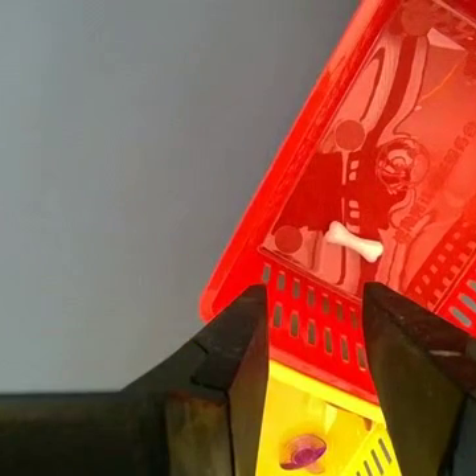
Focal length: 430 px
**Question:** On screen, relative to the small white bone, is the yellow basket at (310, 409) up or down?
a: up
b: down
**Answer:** b: down

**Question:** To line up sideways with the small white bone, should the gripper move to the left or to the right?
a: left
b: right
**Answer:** b: right

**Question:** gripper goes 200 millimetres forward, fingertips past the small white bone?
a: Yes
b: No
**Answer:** a: Yes

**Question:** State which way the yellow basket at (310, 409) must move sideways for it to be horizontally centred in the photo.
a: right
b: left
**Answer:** b: left

